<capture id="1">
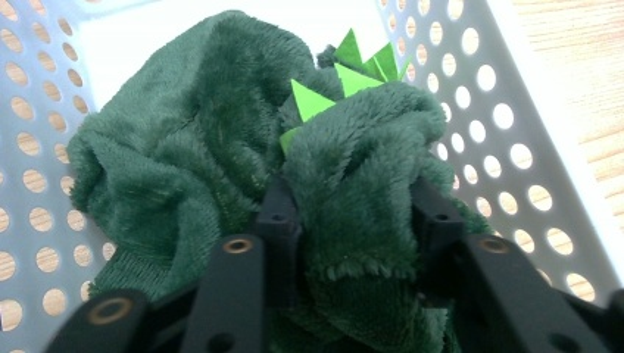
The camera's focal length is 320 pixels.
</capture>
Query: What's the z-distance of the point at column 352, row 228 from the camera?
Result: About 77 mm.
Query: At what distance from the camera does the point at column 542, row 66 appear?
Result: About 174 mm.
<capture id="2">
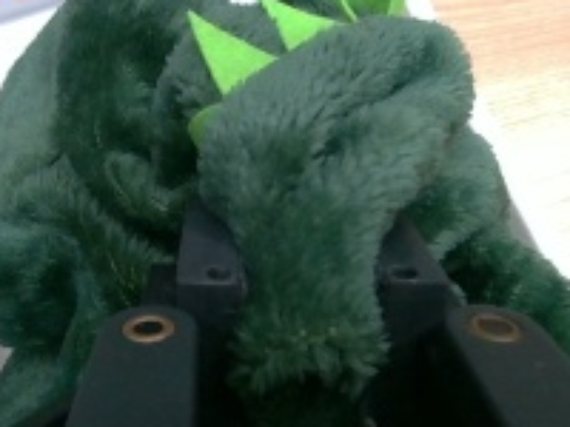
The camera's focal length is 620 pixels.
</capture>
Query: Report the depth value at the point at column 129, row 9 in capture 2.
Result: About 106 mm.
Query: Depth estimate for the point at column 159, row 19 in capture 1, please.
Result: About 171 mm.
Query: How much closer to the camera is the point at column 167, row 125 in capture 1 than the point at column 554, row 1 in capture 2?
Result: 162 mm.
